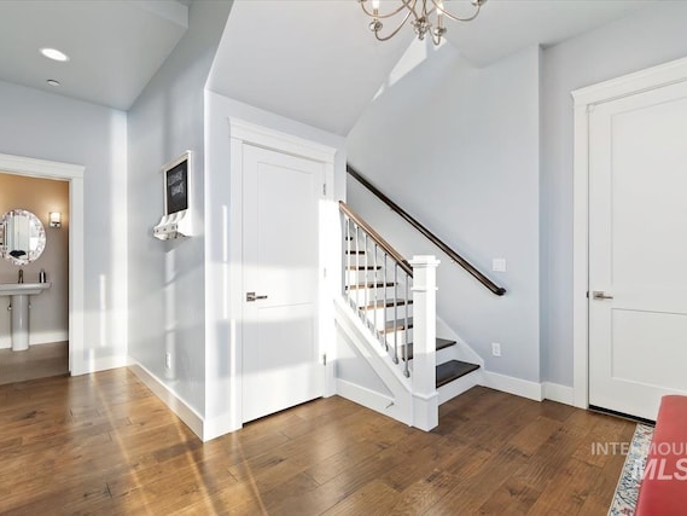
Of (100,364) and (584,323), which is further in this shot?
(100,364)

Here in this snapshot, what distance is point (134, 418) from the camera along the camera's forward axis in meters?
2.77

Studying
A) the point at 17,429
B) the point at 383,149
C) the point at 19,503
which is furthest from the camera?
the point at 383,149

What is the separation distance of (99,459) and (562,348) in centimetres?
341

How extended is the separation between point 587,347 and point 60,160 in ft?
17.2

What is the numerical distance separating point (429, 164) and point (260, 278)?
222 centimetres

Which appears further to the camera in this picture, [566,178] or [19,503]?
[566,178]

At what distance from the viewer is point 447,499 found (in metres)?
1.77

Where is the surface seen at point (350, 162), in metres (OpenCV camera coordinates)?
(0.10, -1.27, 4.82)

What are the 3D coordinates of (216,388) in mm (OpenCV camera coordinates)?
(-852, 878, 2460)

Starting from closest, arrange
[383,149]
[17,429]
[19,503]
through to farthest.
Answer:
[19,503], [17,429], [383,149]

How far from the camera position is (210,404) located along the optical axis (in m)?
2.43

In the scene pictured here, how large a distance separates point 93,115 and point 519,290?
15.4ft

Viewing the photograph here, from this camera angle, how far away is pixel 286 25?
2.29m

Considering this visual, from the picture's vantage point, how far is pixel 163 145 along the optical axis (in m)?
3.15

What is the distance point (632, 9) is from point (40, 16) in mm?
4220

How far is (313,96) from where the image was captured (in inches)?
110

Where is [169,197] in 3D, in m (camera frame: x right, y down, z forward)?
(-1.40, -0.49, 2.95)

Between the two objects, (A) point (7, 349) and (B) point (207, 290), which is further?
(A) point (7, 349)

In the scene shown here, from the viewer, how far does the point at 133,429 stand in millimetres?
2596

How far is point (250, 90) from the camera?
254 cm

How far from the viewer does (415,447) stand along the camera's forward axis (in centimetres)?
225

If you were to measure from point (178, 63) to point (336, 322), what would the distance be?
244cm
